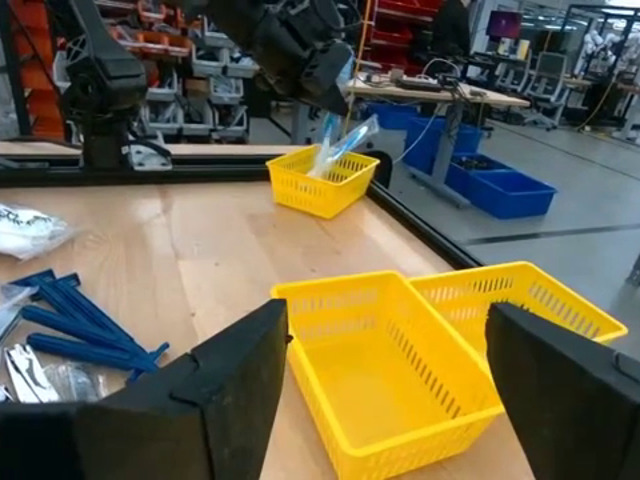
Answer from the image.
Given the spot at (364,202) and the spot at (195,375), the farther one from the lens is the spot at (364,202).
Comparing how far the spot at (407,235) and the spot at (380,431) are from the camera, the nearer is the spot at (380,431).
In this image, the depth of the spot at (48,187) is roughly 56.4 centimeters.
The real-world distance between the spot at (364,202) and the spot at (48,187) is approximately 42.3 centimeters.
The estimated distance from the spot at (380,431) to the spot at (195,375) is 25.5 centimeters.
